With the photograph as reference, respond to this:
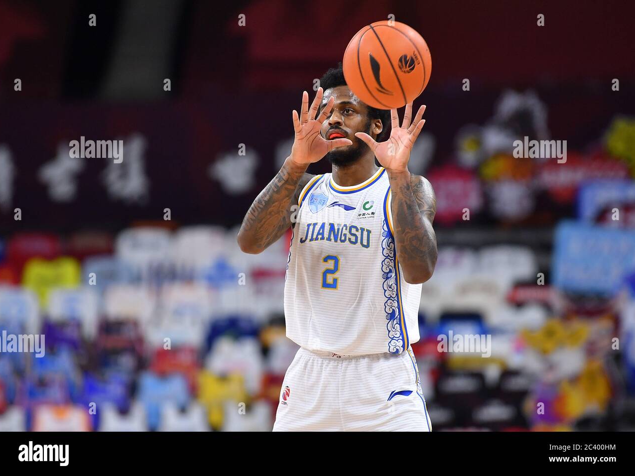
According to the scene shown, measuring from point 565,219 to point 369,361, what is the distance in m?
4.01

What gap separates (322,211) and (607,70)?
4442 millimetres

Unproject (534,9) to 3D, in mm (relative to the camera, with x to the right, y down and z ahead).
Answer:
(1853, -1953, 7133)

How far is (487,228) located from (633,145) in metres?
1.42

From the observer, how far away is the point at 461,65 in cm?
709

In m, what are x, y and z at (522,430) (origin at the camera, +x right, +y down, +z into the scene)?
(1.64, 1.54, 6.67)

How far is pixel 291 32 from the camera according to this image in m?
7.16

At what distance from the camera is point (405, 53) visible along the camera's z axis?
11.8 ft

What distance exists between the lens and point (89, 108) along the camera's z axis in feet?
23.4

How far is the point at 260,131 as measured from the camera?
23.2 feet

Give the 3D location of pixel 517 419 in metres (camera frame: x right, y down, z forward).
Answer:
(1.61, 1.47, 6.74)

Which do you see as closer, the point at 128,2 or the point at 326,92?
the point at 326,92

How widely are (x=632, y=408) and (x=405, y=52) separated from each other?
4409 millimetres

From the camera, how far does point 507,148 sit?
22.9 feet

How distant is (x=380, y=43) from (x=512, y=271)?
12.2ft

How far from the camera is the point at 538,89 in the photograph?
7.04 meters

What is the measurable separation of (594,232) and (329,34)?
110 inches

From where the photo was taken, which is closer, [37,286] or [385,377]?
[385,377]

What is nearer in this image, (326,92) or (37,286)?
(326,92)

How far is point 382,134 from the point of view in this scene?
3815mm

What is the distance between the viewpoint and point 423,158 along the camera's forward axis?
7004mm
